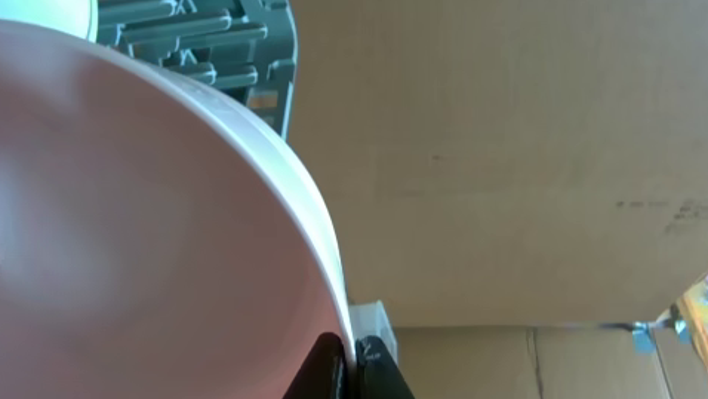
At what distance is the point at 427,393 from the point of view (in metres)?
1.31

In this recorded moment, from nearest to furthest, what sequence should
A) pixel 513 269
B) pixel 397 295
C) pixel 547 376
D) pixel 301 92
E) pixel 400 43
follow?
pixel 400 43 → pixel 301 92 → pixel 513 269 → pixel 397 295 → pixel 547 376

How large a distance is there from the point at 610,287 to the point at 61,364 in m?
1.15

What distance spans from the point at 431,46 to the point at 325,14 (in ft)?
0.42

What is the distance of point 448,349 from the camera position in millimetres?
1359

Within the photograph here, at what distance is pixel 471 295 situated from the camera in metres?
1.16

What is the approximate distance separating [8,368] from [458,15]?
0.51 m

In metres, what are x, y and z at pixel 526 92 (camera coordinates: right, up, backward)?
(0.218, 0.135, -0.605)

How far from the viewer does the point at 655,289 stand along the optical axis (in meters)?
1.07

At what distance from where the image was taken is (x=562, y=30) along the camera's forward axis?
52.6cm

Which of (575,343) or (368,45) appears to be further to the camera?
(575,343)

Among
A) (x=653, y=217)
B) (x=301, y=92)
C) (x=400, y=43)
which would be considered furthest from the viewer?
(x=653, y=217)

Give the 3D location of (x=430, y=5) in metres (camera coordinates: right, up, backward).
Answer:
(0.082, 0.209, -0.512)

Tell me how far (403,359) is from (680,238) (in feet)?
2.52

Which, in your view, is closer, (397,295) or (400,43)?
(400,43)

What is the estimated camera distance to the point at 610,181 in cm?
74.9

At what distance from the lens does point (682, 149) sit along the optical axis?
26.50 inches

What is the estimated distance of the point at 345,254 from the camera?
1.02 meters

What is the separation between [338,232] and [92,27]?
2.517 ft

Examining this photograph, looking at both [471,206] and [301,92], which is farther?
[471,206]

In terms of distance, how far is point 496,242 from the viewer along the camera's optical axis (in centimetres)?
93.1

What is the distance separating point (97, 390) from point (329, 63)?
0.50 meters

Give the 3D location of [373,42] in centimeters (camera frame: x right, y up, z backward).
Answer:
(2.3, 18.4, -55.7)
